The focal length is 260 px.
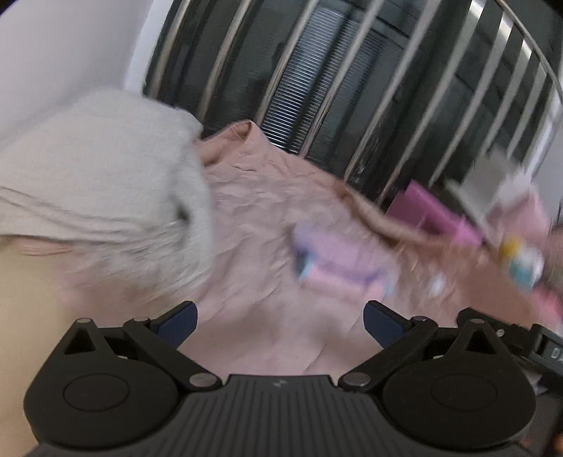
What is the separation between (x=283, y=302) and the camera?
0.292 metres

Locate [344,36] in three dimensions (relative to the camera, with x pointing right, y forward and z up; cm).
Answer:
(15.8, 49.9, 50.3)

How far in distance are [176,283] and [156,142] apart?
0.530 feet

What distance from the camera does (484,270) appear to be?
1.323 feet

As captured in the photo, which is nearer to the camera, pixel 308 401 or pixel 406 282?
pixel 308 401

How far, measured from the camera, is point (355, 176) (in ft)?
2.459

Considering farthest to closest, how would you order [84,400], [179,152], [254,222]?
1. [254,222]
2. [179,152]
3. [84,400]

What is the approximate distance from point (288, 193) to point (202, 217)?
30.4cm

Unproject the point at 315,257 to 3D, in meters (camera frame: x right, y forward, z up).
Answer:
(0.046, 0.352, -0.024)

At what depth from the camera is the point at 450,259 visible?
46.9 centimetres

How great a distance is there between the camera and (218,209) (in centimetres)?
39.3

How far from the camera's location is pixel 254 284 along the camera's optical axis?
296mm

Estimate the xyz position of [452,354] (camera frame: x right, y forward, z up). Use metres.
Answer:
(0.052, 0.062, -0.035)

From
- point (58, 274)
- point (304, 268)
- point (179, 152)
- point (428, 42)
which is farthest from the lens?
point (428, 42)

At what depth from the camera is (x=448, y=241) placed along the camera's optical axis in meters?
0.452

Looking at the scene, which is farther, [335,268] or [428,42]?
[428,42]

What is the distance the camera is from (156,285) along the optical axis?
22.3 centimetres

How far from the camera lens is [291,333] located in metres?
0.259

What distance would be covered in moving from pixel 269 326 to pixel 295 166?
1.473ft

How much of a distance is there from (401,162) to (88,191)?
0.699 metres

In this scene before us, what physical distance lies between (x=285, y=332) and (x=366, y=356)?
0.101m

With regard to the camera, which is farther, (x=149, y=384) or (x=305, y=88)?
(x=305, y=88)

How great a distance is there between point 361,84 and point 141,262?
64.7 centimetres
